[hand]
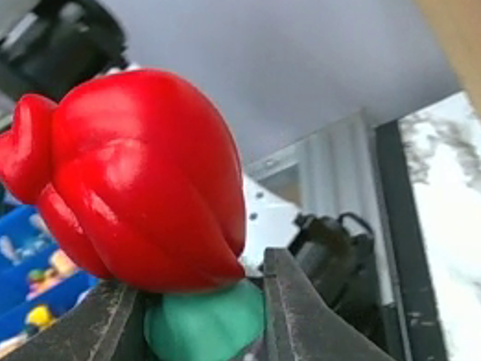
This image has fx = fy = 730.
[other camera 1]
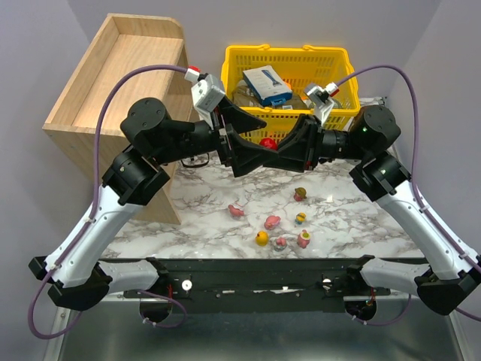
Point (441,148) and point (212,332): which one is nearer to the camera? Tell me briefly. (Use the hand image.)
The nearer one is point (212,332).
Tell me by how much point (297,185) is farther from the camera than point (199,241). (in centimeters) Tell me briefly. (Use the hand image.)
Depth difference is 75.3 centimeters.
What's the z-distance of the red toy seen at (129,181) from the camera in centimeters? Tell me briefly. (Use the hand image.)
10.4 centimeters.
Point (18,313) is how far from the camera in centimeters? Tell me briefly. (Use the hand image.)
Roughly 91.2 centimeters from the viewpoint.
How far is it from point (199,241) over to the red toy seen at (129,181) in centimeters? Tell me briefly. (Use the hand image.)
Just about 1.5 centimeters.
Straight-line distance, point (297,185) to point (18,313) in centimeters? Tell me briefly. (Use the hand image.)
Close to 38.5 centimeters.
